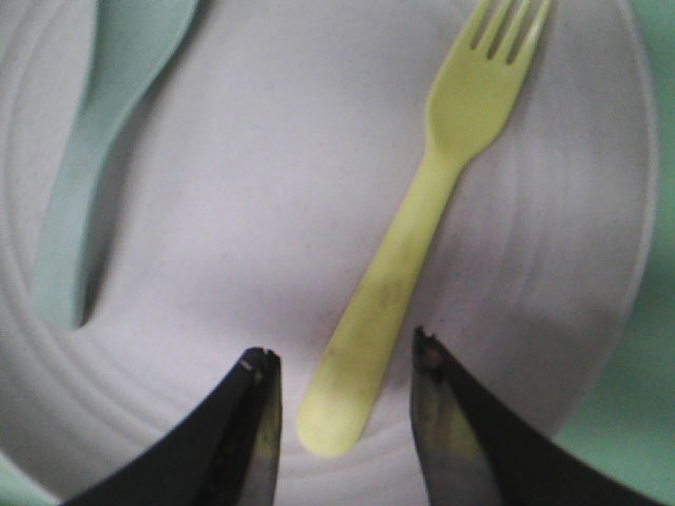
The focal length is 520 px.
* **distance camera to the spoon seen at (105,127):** 16.6 cm
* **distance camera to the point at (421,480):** 16.3 cm
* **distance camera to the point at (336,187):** 17.7 cm
